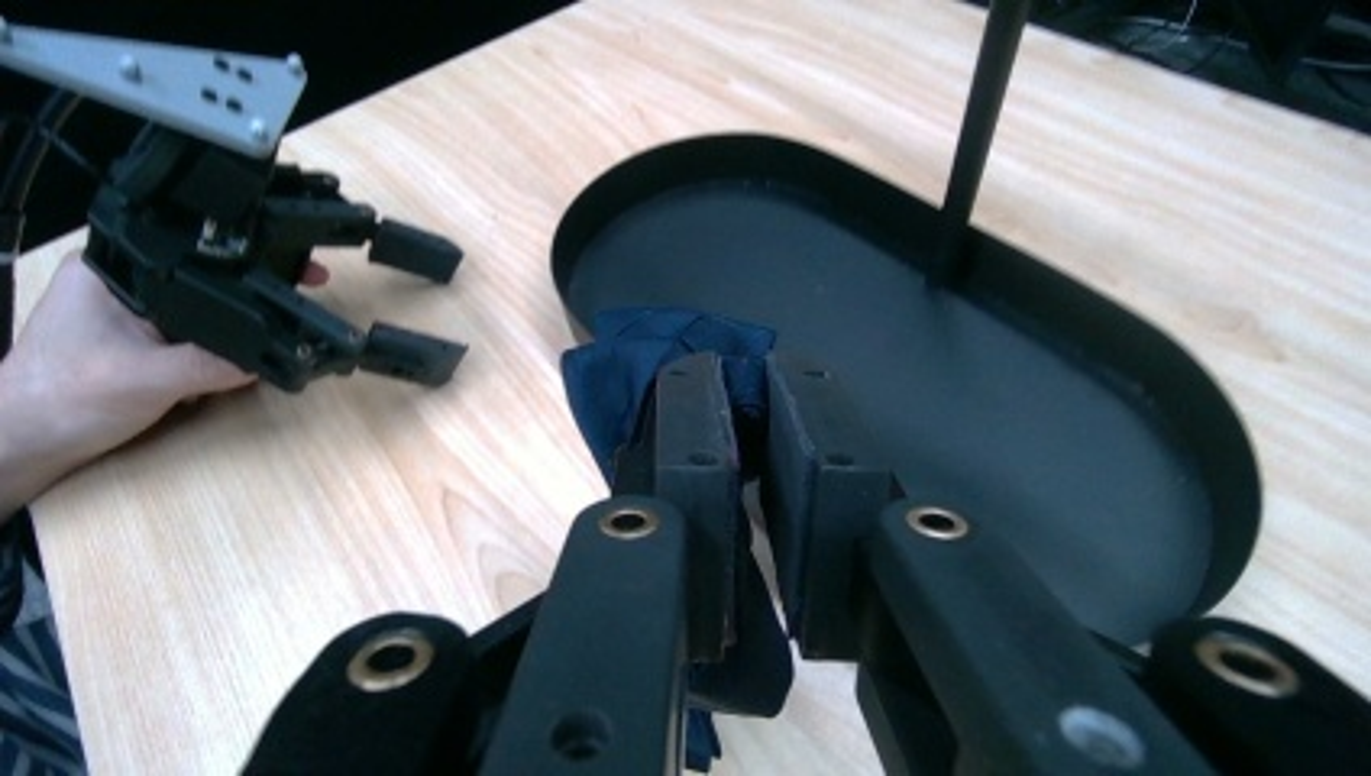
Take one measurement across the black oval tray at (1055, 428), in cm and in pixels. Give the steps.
Actual span ~ 29.6 cm
Edges: (600, 180), (1250, 549)
Span in pixels = sqrt((1250 - 600)**2 + (549 - 180)**2) = 747 px
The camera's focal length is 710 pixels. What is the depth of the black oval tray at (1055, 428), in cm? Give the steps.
Depth = focal length * actual span / span in pixels = 710 * 29.6 / 747 = 28.1 cm
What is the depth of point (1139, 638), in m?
0.22
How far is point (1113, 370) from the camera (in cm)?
27.4
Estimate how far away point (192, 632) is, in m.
0.25
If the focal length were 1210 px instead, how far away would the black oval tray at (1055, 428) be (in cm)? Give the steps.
Depth = focal length * actual span / span in pixels = 1210 * 29.6 / 747 = 47.9 cm
